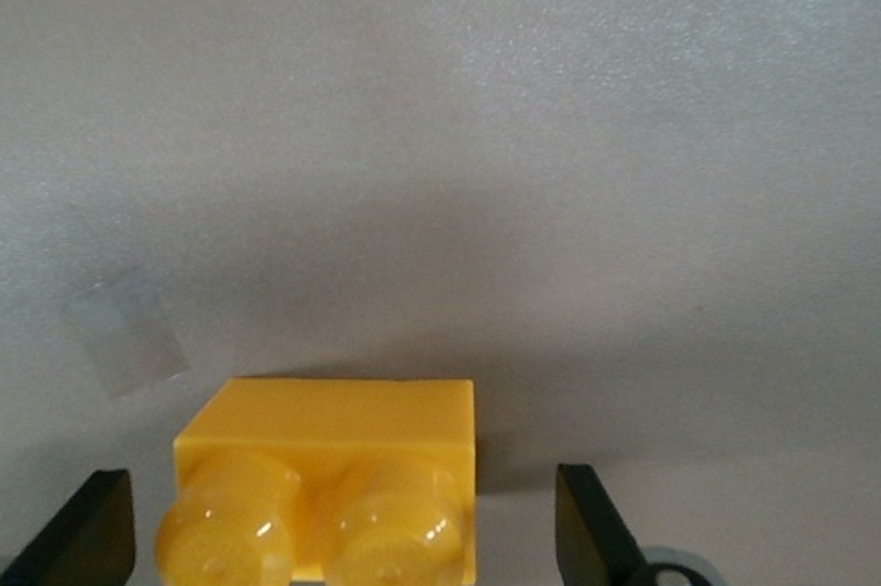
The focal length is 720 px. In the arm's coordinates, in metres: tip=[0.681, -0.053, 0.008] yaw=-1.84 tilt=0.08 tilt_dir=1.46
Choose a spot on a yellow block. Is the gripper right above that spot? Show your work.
Yellow block: pixel (327, 494)
Going straight down, the gripper lands at: (347, 480)
Error right in the picture ≈ -0.001 m
Error up in the picture ≈ 0.007 m
Picture right, in the arm's axes = (cos(yaw), sin(yaw)) = (cos(-1.84), sin(-1.84)) = (-0.266, -0.964)
Picture up, in the arm's axes = (-sin(yaw), cos(yaw)) = (0.964, -0.266)
Move = error right * picture right + error up * picture up = -0.001 * (-0.266, -0.964) + 0.007 * (0.964, -0.266) = (0.007, -0.001) m
New position = tip + move = (0.681, -0.053) + (0.007, -0.001) = (0.688, -0.054) m
Length of the move = sqrt(0.007^2 + (-0.001)^2) = 0.007 m
Lined up (within 0.02 m)? 0.007 < 0.02, so yes
